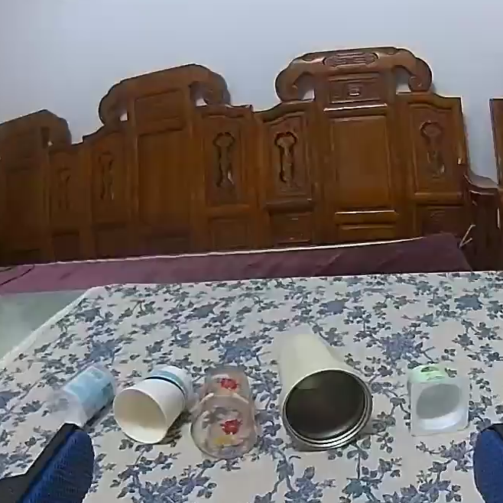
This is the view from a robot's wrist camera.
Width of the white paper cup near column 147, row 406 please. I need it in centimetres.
roughly 6.2 cm

